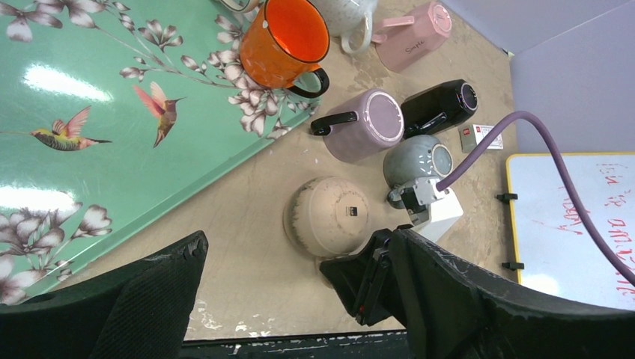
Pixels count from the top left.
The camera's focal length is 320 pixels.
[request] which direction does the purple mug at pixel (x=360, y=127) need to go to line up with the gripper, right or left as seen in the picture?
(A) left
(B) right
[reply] A
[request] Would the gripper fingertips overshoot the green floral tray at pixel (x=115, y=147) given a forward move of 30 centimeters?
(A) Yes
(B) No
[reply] A
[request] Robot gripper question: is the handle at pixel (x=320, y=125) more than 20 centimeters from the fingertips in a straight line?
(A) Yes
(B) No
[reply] A
